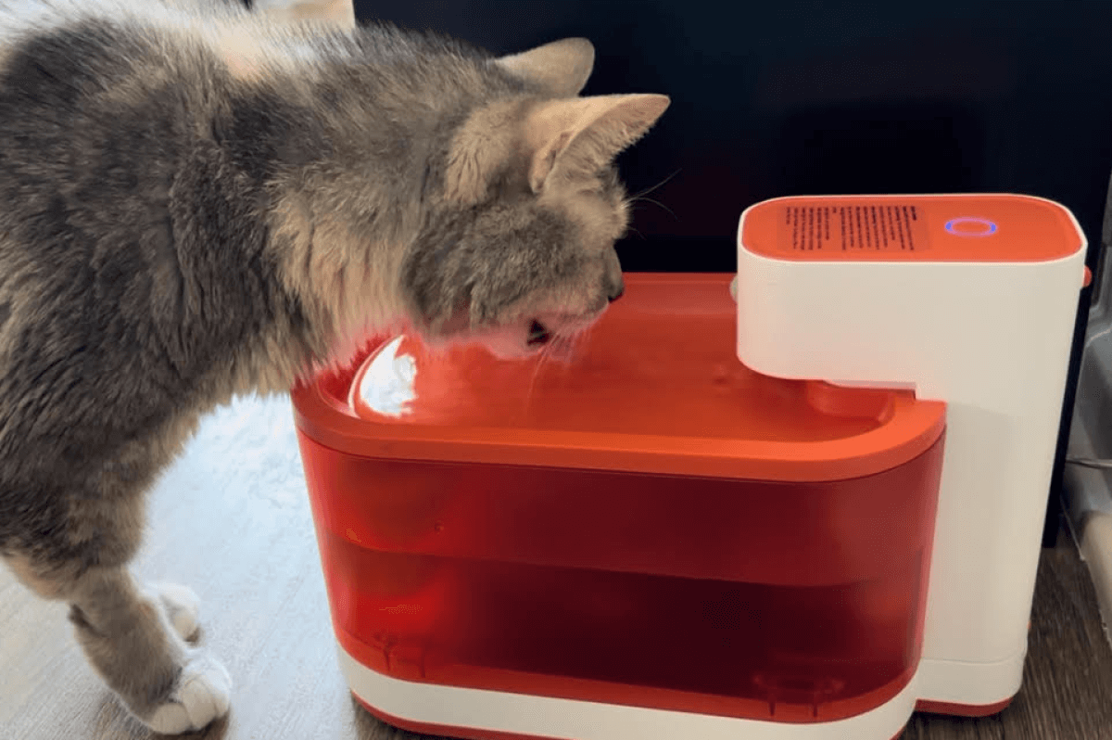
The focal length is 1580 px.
Judging true size rather than image size, which is larger, the white plastic housing or the orange top panel at (618, 400)? Use a full sentence.
Judging true size, the larger of the white plastic housing and the orange top panel at (618, 400) is the orange top panel.
Okay, and how long is the translucent red reservoir? Use a full sentence.
The longest measurement of the translucent red reservoir is around 232 mm.
Work out how far the translucent red reservoir is from the camera's viewpoint. Use a full sentence.
The camera is separated from the translucent red reservoir by 567 mm.
